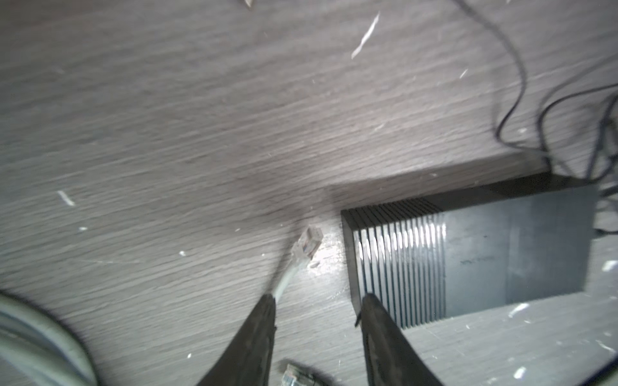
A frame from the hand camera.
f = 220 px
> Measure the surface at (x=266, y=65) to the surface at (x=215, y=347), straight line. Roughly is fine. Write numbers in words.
one hundred seventy-five millimetres
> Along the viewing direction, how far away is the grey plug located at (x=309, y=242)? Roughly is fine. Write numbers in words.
one hundred twenty-nine millimetres
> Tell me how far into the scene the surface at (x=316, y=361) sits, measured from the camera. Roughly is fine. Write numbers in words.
one hundred sixty millimetres
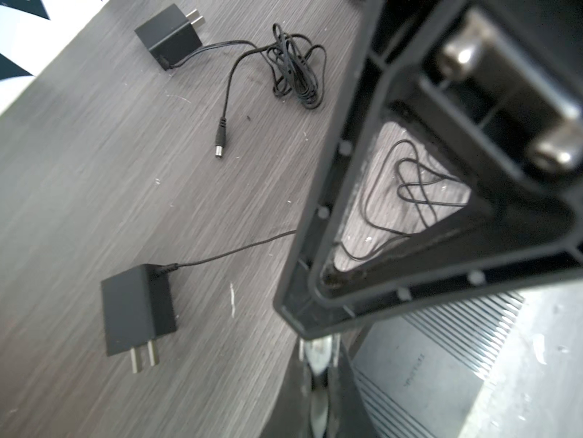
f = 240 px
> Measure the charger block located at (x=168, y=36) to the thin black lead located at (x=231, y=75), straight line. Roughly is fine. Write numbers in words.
sixty-eight millimetres
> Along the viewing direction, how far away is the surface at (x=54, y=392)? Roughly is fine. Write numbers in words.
two hundred eight millimetres
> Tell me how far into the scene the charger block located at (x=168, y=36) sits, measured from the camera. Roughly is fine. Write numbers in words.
two hundred forty-eight millimetres
